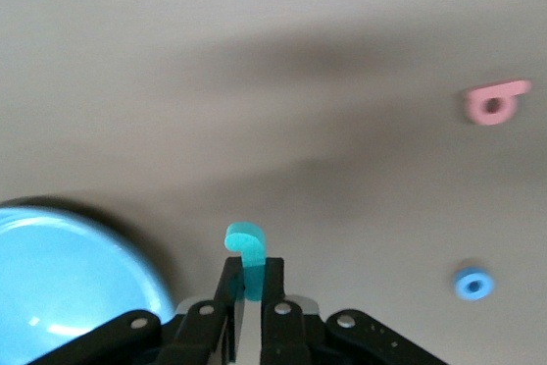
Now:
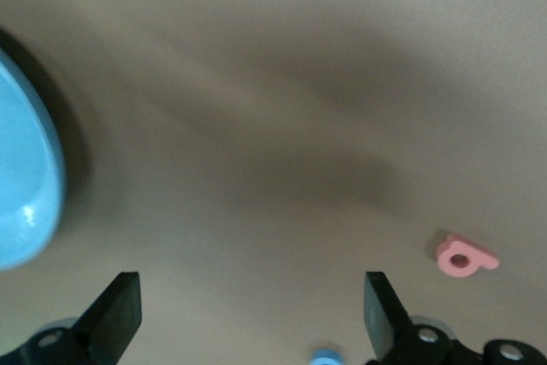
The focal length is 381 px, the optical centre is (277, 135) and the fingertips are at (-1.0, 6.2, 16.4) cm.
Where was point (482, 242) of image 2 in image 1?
[499, 78]
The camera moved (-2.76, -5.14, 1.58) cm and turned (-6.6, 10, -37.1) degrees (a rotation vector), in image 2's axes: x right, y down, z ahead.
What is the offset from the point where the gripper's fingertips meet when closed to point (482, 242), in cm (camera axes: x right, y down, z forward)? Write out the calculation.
Match in image 1: (499, 78)
Lens distortion: small
With the camera's turn undone = (499, 78) rotated by (6.6, -10, 37.1) degrees = (425, 157)
Disparity in y = 157 − 242 = -85 px
Pixels from centre = 157 − 135 = 22 px
Depth = (focal length × move down − pixels from centre × move ahead) / disparity = (381 × (-5.14) − 22 × 1.58) / (-85) = (-1958.34 − 34.76) / (-85) = -1993.1 / (-85) = 23.4 cm
Right of the camera = (x − centre x) × depth / focal length = (482 − 277) × 23.4 / 381 = 12.6 cm
Down from the camera = (y − centre y) × depth / focal length = (242 − 135) × 23.4 / 381 = 6.6 cm
From the fingertips = (right, down, depth) − fingertips = (12.6, 6.6, 23.4) − (-1.0, 6.2, 16.4) = (13.6, 0.4, 7.0) cm
Is that point where the fingertips would close? no
